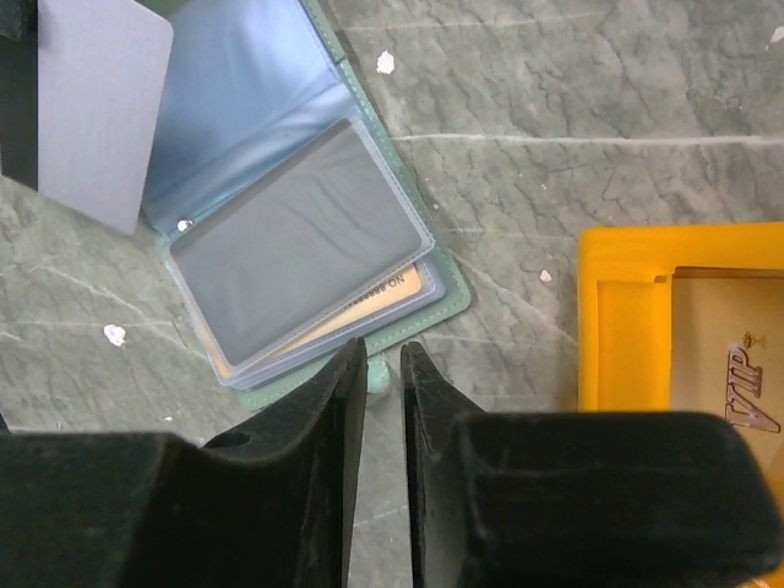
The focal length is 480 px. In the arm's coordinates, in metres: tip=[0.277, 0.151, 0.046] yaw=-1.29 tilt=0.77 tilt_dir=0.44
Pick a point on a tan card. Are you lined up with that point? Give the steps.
Tan card: at (401, 287)
Spot straight below the gripper: (406, 323)
Gap right in the image ≈ -0.001 m
Gap up in the image ≈ 0.016 m
Image right, in the arm's axes = (cos(yaw), sin(yaw)) = (cos(-1.29), sin(-1.29)) = (0.277, -0.961)
Image up, in the arm's axes = (-sin(yaw), cos(yaw)) = (0.961, 0.277)
Move = gap right × image right + gap up × image up = -0.001 × (0.277, -0.961) + 0.016 × (0.961, 0.277) = (0.015, 0.005) m
New position = tip + move = (0.277, 0.151) + (0.015, 0.005) = (0.292, 0.156) m
Distance to move = √(0.015² + 0.005²) = 0.016 m
Lined up (within 0.02 m)? 0.016 < 0.02, so yes
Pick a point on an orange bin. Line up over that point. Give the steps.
Orange bin: at (681, 303)
Spot straight below the gripper: (406, 323)
Gap right in the image ≈ 0.094 m
Gap up in the image ≈ 0.011 m
Image right, in the arm's axes = (cos(yaw), sin(yaw)) = (cos(-1.29), sin(-1.29)) = (0.277, -0.961)
Image up, in the arm's axes = (-sin(yaw), cos(yaw)) = (0.961, 0.277)
Move = gap right × image right + gap up × image up = 0.094 × (0.277, -0.961) + 0.011 × (0.961, 0.277) = (0.037, -0.087) m
New position = tip + move = (0.277, 0.151) + (0.037, -0.087) = (0.314, 0.064) m
Distance to move = √(0.037² + (-0.087)²) = 0.095 m
Lined up to begin with (within 0.02 m)? 0.095 ≥ 0.02, so no
